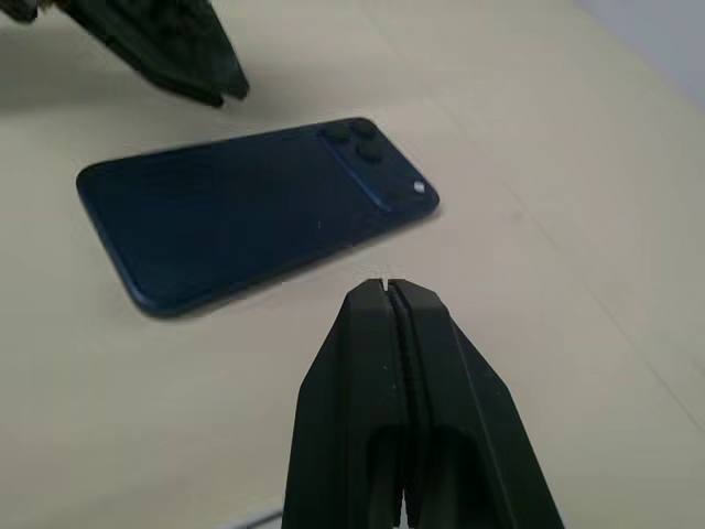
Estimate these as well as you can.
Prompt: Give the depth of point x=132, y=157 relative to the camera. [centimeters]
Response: 17.9 centimeters

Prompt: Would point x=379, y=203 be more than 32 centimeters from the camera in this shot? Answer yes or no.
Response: No

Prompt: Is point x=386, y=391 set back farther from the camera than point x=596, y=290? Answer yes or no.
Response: No

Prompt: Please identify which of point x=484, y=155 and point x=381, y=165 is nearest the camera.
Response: Point x=381, y=165

